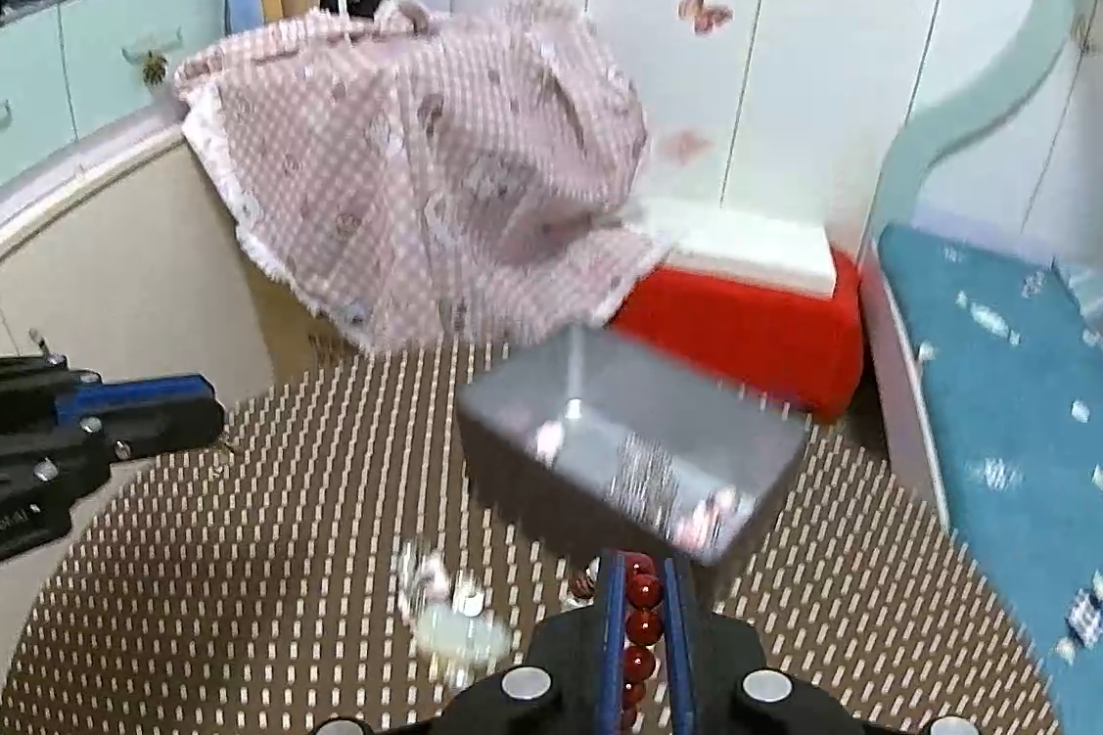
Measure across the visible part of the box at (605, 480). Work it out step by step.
True size: about 11.2 cm
Endpoints: (571, 559), (661, 355)
Size in pixels = sqrt((661 - 571)^2 + (559 - 355)^2) = 223 px
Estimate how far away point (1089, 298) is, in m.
1.191
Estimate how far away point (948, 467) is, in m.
0.792
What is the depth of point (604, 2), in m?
1.169
